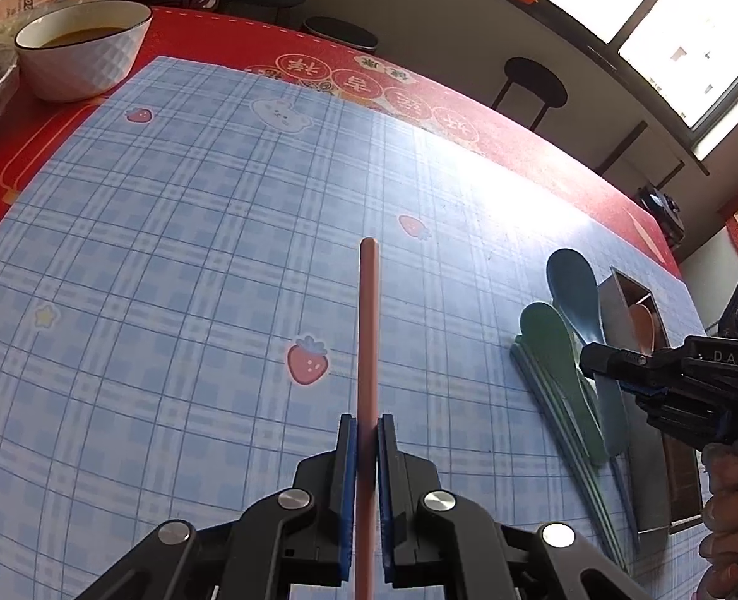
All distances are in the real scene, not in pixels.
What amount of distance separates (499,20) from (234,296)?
50.89 inches

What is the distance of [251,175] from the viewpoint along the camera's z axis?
0.282 metres

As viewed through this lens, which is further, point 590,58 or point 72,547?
point 590,58

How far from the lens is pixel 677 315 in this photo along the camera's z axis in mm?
505

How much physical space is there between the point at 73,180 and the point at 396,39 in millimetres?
1181

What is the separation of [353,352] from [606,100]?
1529mm

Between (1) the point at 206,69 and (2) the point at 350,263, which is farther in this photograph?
(1) the point at 206,69

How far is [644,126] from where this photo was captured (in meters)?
1.194

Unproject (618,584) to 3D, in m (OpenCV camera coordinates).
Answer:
(0.046, 0.051, 0.045)

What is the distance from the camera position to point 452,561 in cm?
6.0

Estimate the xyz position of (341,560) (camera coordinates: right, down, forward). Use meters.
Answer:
(-0.005, 0.051, 0.064)

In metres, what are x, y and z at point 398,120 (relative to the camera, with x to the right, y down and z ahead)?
(0.034, -0.211, 0.424)

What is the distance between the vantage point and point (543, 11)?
100.7cm

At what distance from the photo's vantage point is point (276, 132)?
0.325 m

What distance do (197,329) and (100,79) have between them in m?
0.276

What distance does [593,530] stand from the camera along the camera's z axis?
22.5 centimetres

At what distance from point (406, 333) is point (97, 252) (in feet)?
0.686

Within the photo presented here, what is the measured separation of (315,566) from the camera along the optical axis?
0.204 ft

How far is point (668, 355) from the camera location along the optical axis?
6.26 inches

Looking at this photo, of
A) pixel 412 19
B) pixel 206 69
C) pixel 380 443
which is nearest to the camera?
pixel 380 443

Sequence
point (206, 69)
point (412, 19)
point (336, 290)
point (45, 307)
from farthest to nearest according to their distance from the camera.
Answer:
point (412, 19)
point (206, 69)
point (336, 290)
point (45, 307)

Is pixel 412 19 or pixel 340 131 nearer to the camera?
pixel 340 131

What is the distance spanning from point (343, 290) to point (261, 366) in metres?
0.078
